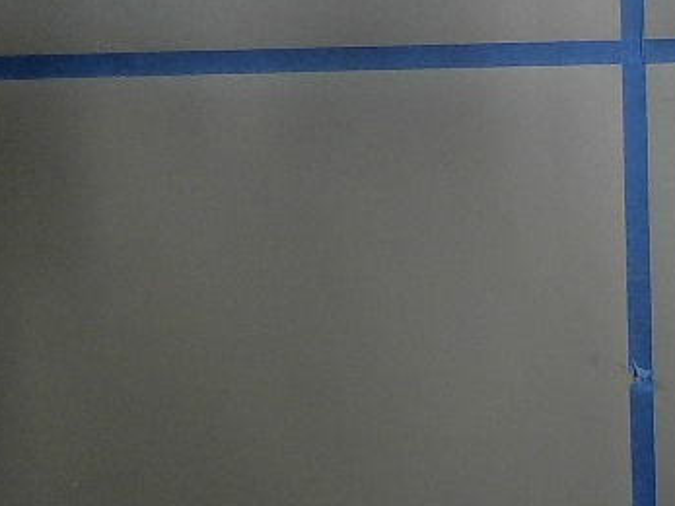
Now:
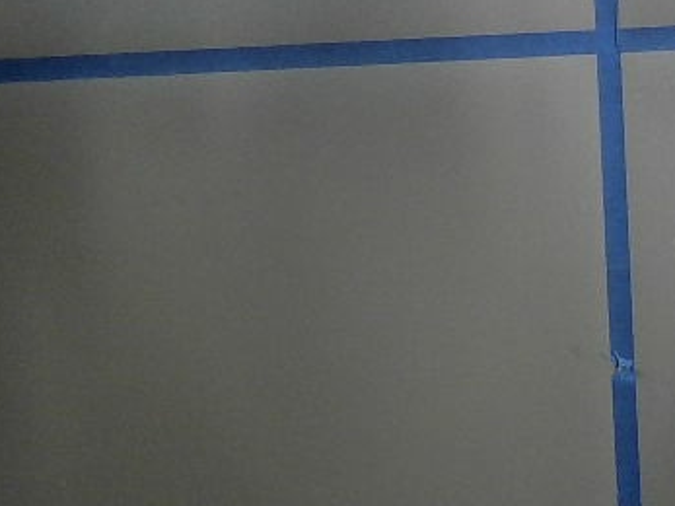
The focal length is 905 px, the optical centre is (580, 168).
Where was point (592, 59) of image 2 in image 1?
[617, 69]
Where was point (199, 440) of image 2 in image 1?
[212, 443]
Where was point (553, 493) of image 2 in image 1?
[568, 502]
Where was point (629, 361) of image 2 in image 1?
[647, 371]
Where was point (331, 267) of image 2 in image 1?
[351, 271]
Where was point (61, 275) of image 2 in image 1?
[77, 273]
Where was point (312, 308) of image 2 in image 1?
[330, 312]
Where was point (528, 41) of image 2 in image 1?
[553, 50]
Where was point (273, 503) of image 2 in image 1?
out of view
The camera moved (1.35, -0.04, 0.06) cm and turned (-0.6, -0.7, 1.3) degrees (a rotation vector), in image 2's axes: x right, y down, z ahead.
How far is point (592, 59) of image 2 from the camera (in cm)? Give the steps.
Match in image 1: (617, 69)
Lens distortion: small
With the camera's turn undone = (617, 69) rotated by (0.6, 0.7, -1.3) degrees = (626, 58)
Shift in x = 626 − 592 = 34 px
Pixels from centre = 626 − 580 = 46 px
Depth = (focal length × move right − pixels from centre × move ahead) ÷ shift = (905 × 1.35 − 46 × 0.06) ÷ 34 = (1221.75 − 2.76) ÷ 34 = 1218.99 ÷ 34 = 35.9 cm
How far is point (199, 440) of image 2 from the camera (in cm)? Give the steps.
Match in image 1: (212, 443)
Lens distortion: small
With the camera's turn undone = (212, 443) rotated by (0.6, 0.7, -1.3) degrees = (232, 439)
Shift in x = 232 − 199 = 33 px
Pixels from centre = 232 − 580 = -348 px
Depth = (focal length × move right − pixels from centre × move ahead) ÷ shift = (905 × 1.35 − (-348) × 0.06) ÷ 33 = (1221.75 − (-20.88)) ÷ 33 = 1242.63 ÷ 33 = 37.7 cm
